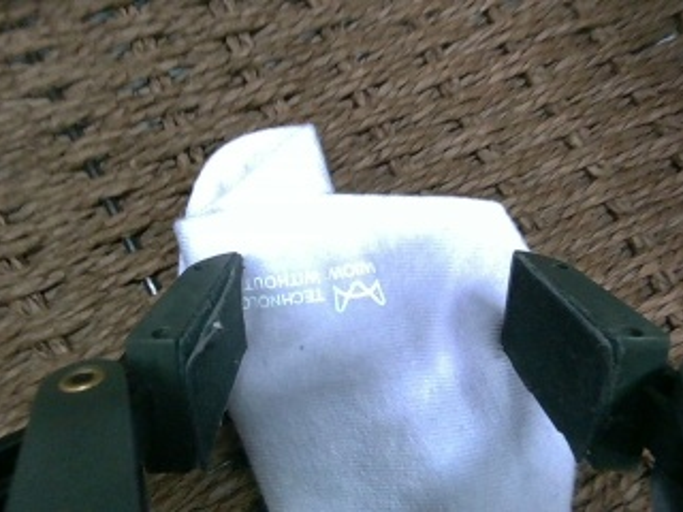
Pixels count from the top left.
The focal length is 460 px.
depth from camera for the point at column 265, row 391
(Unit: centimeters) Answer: 9.0 centimeters
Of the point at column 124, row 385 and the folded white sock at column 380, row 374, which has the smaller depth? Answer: The point at column 124, row 385
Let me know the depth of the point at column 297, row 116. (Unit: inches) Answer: 5.0 inches
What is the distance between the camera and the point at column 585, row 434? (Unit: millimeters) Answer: 72 millimeters
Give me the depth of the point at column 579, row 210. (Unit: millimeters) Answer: 136 millimeters
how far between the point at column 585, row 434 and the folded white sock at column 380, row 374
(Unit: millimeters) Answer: 36 millimeters
